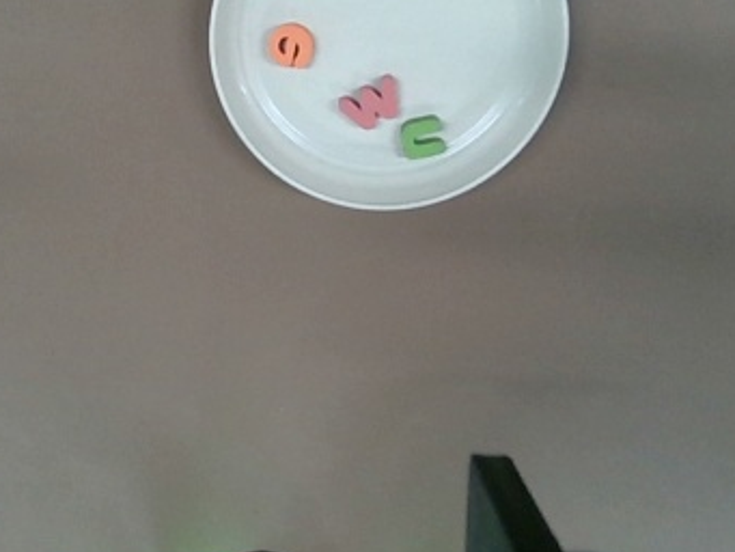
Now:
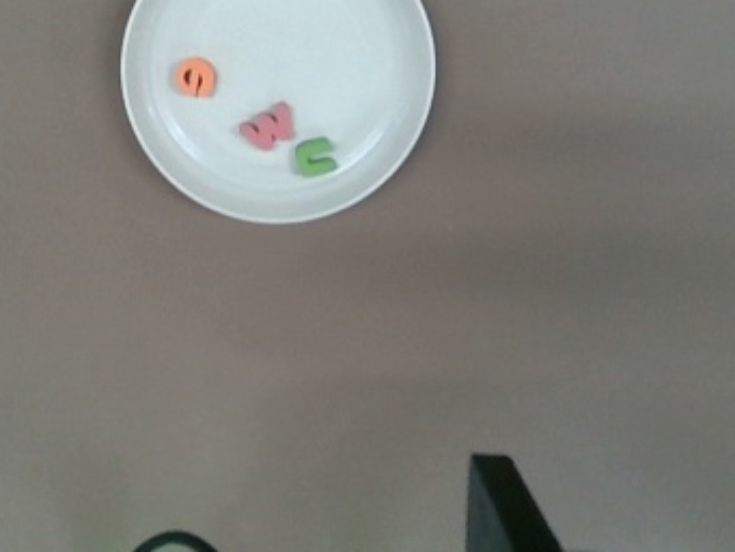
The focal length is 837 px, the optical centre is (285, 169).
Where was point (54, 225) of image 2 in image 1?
[134, 202]
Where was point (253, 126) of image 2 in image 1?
[354, 101]
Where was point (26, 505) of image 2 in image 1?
[102, 485]
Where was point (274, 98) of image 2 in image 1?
[379, 70]
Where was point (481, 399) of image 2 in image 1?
[593, 404]
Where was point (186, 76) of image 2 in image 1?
[281, 44]
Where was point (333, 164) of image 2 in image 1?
[442, 146]
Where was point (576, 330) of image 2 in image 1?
[707, 335]
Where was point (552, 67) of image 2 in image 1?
[704, 41]
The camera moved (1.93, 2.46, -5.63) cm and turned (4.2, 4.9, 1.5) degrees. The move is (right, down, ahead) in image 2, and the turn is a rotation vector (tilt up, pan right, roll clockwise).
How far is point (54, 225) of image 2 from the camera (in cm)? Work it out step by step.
In image 1: (134, 202)
Lens distortion: small
Corrected for the turn = (134, 202) rotated by (-4.2, -4.9, -1.5) degrees = (59, 270)
Shift in y = 270 − 225 = 45 px
Pixels from centre = 270 − 169 = 101 px
Depth = (focal length × move down − pixels from centre × move ahead) / shift = (837 × 2.46 − 101 × (-5.63)) / 45 = (2059.02 − (-568.63)) / 45 = 2627.65 / 45 = 58.4 cm
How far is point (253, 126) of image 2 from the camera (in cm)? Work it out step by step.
In image 1: (354, 101)
Lens distortion: small
Corrected for the turn = (354, 101) rotated by (-4.2, -4.9, -1.5) degrees = (281, 162)
Shift in y = 162 − 126 = 36 px
Pixels from centre = 162 − 169 = -7 px
Depth = (focal length × move down − pixels from centre × move ahead) / shift = (837 × 2.46 − (-7) × (-5.63)) / 36 = (2059.02 − 39.41) / 36 = 2019.61 / 36 = 56.1 cm
